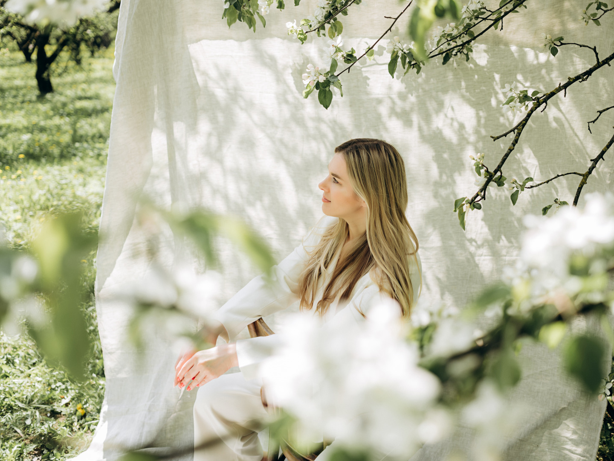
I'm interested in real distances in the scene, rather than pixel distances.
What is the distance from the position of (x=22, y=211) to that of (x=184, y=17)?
2806 millimetres

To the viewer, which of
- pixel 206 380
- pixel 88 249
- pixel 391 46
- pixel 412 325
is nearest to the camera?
pixel 88 249

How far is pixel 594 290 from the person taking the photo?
0.35 meters

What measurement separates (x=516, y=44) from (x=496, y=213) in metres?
0.68

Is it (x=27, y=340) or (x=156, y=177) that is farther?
(x=156, y=177)

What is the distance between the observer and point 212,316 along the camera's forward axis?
172cm

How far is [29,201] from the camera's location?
13.8 ft

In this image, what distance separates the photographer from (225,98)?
2215 millimetres

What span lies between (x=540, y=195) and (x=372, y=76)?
0.88 meters

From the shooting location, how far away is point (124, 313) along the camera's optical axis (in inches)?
78.8

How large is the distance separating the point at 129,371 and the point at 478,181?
1687 mm

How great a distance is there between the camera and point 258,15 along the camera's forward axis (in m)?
1.58

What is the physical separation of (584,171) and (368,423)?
1.80 m

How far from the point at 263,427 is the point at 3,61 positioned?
994cm

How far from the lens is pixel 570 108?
5.75 feet

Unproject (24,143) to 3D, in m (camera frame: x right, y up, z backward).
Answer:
(-3.37, 1.04, -5.63)

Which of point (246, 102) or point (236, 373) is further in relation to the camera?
point (246, 102)

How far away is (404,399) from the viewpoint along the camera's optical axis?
268mm

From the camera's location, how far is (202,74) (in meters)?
2.16

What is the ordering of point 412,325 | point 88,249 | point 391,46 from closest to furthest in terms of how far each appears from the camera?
point 88,249, point 412,325, point 391,46

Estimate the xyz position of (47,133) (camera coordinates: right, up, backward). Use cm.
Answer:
(-334, 125, -605)

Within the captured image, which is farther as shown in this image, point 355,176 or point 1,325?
point 355,176

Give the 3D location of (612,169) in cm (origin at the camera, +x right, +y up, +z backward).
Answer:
(112, 22, -166)
